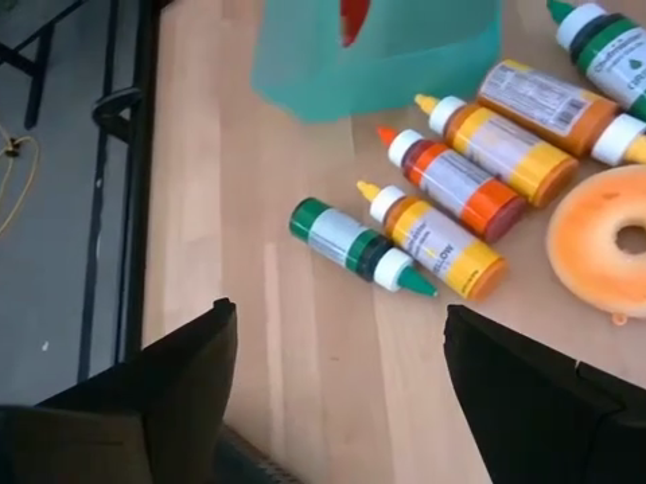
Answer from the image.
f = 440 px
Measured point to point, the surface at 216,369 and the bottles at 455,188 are 236 millimeters apart.
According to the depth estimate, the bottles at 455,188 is 287 millimeters from the camera.
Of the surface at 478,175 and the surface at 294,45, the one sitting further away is the surface at 294,45.
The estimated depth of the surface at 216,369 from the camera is 85 millimeters.
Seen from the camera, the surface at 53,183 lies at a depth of 2195 millimeters.
